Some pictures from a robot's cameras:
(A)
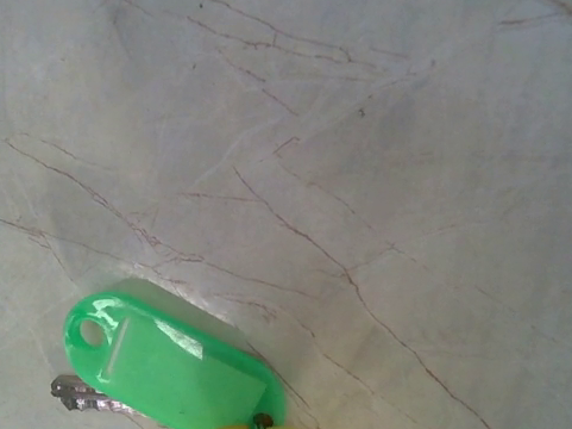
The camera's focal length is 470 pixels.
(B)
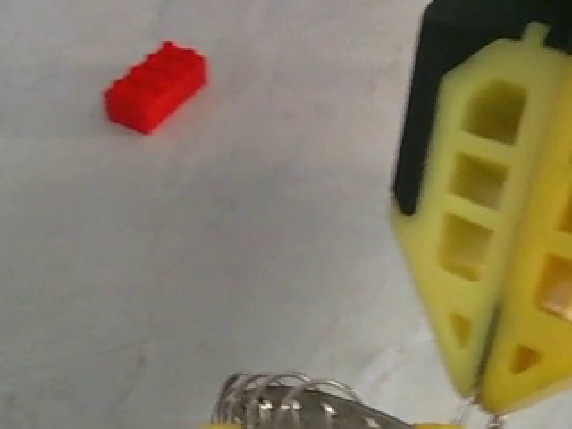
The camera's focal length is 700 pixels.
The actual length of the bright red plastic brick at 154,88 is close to 69 mm.
